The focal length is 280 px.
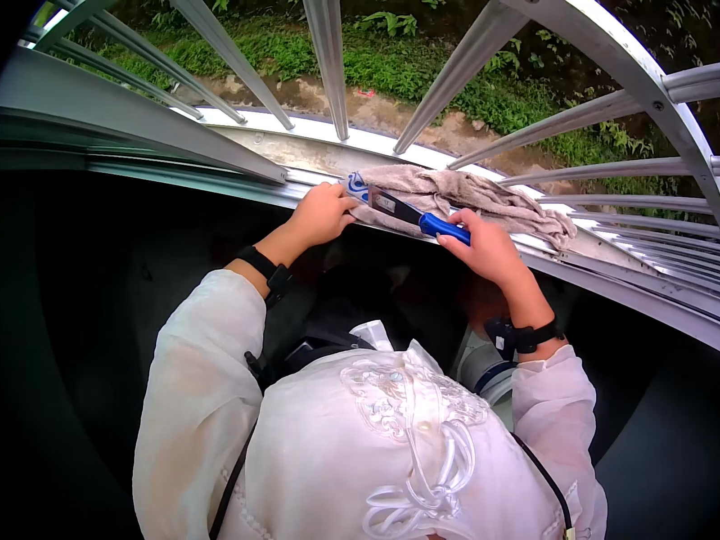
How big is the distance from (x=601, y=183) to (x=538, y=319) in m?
2.704

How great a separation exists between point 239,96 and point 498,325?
2282mm

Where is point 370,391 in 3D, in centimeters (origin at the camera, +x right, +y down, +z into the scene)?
(0.8, 10.3, 21.6)

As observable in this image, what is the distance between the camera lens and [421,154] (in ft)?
1.643

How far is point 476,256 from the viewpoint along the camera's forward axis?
1.075ft

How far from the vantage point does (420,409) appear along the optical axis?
21.5 centimetres

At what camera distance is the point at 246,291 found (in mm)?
297

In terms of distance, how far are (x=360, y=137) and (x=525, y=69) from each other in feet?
6.409

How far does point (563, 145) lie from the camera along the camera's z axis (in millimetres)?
1708

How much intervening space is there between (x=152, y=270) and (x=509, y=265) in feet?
7.643

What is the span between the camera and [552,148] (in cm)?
177.7

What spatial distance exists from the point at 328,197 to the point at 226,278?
0.658 feet

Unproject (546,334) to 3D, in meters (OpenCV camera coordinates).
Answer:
(0.231, 0.083, 0.281)

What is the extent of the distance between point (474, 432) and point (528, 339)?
166 mm

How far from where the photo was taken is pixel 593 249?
0.550 meters

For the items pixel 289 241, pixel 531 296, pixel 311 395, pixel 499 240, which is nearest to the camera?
pixel 311 395

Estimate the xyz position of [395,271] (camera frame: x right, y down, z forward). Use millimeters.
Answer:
(163, 8, 1283)

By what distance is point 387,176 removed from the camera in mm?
469

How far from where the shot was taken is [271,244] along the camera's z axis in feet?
1.140

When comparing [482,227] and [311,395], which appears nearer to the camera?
[311,395]

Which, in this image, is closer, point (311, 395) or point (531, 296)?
point (311, 395)

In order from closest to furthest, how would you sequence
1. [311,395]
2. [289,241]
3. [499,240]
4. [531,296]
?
[311,395] → [531,296] → [499,240] → [289,241]

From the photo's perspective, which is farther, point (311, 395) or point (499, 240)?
point (499, 240)
